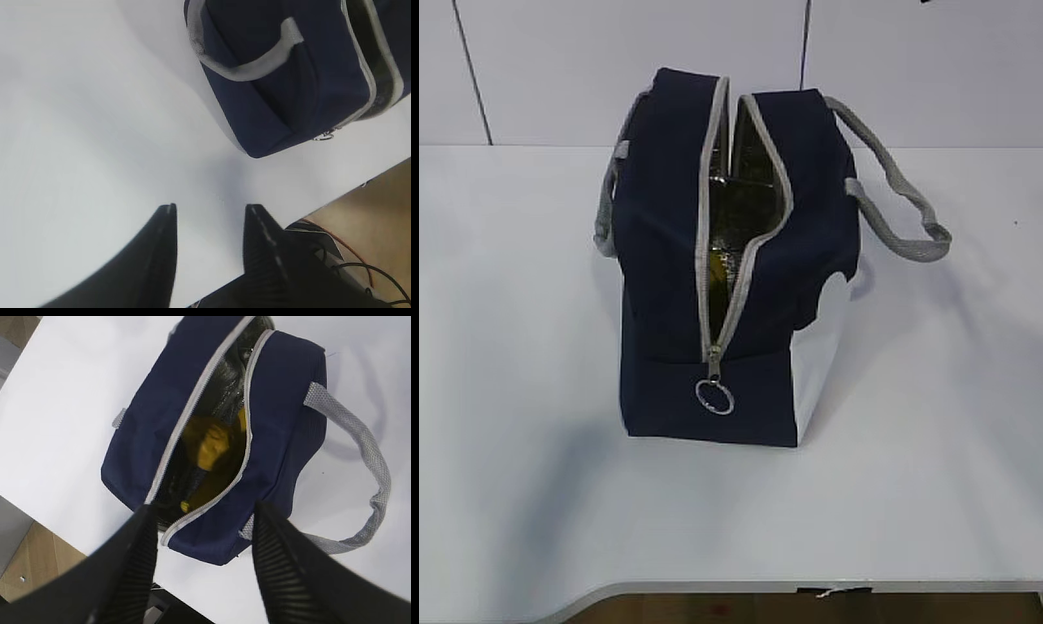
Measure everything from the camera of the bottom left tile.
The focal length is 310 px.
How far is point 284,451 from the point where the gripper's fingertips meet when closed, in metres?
0.134

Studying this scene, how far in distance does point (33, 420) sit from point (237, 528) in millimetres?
531

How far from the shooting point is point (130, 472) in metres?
0.272

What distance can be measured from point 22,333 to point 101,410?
159.1cm

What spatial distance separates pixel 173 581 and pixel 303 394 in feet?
1.105

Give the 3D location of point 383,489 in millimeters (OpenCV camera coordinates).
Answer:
(149, 26, 269)

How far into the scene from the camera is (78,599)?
63 millimetres

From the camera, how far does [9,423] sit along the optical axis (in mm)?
627

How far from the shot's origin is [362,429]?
9.86 inches

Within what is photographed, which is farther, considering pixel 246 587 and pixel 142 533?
pixel 246 587

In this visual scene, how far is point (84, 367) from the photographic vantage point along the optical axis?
59.9cm

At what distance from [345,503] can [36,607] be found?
40.9cm

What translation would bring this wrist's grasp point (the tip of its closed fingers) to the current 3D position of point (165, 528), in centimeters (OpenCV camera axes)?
(-3.6, 3.8, 16.3)

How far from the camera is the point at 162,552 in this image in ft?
1.544

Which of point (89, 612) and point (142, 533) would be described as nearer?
point (89, 612)

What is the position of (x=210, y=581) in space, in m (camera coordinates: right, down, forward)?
(0.006, 0.172, 0.439)

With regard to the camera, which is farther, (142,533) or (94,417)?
(94,417)

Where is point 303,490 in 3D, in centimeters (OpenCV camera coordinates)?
(13.1, 4.3, 42.9)

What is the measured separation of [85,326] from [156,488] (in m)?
0.492

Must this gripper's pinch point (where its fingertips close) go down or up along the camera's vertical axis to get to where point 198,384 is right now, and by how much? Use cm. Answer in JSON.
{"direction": "up", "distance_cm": 8.6}

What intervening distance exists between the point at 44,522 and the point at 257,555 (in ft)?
1.753

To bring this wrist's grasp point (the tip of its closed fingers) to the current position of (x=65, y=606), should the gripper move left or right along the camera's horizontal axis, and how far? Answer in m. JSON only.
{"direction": "left", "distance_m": 0.026}

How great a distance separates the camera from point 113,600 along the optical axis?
0.068m

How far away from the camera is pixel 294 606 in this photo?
0.074 m

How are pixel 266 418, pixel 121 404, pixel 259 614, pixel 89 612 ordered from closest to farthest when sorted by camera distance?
pixel 89 612 → pixel 266 418 → pixel 259 614 → pixel 121 404

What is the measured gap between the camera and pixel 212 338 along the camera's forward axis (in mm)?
261

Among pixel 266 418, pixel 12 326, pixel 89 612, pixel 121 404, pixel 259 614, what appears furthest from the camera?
pixel 12 326
